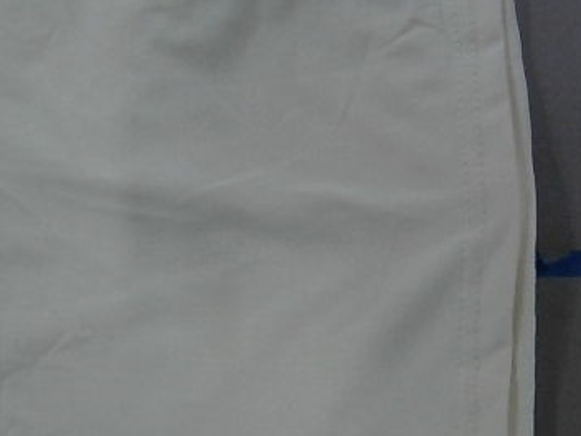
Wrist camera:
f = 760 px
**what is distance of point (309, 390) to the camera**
29.5 centimetres

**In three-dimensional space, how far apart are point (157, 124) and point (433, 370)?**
15.8 centimetres

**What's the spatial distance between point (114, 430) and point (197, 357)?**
4.9 centimetres

